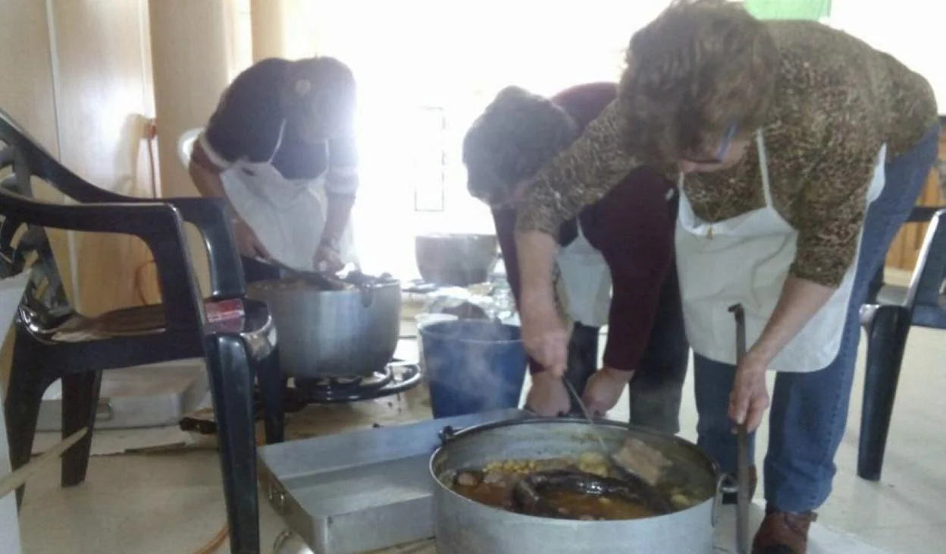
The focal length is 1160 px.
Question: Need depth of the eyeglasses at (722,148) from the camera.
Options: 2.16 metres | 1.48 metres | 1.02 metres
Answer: 2.16 metres

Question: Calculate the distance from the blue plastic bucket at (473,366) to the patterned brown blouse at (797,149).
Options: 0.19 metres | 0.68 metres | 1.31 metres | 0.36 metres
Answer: 1.31 metres

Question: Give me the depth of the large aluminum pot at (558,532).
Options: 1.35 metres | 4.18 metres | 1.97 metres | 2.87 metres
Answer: 1.97 metres

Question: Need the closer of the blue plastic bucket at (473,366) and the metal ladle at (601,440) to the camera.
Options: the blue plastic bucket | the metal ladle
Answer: the metal ladle

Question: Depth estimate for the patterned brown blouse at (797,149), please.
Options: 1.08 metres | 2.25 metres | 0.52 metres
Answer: 2.25 metres

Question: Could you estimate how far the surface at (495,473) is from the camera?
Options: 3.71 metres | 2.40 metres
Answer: 2.40 metres

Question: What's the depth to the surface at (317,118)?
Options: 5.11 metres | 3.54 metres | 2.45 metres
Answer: 3.54 metres

